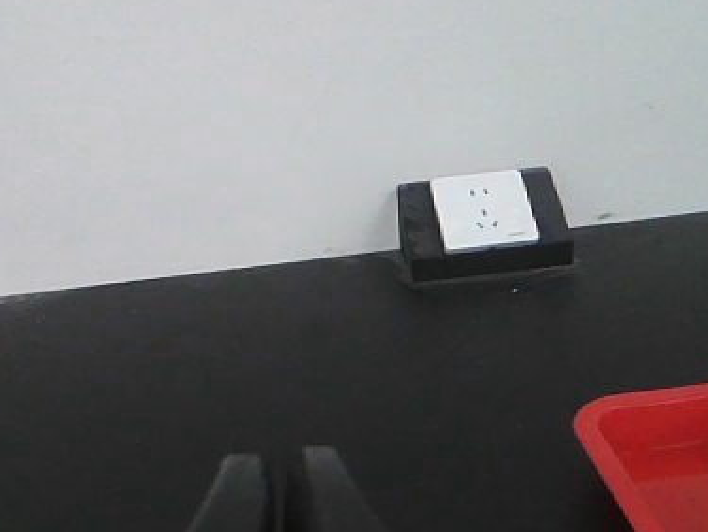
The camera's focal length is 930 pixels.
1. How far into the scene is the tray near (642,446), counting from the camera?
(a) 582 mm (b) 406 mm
(a)
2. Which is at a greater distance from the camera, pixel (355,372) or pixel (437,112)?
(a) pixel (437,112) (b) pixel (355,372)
(a)
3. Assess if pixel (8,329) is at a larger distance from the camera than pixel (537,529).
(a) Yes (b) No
(a)
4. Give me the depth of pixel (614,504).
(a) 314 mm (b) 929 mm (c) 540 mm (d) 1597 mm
(c)
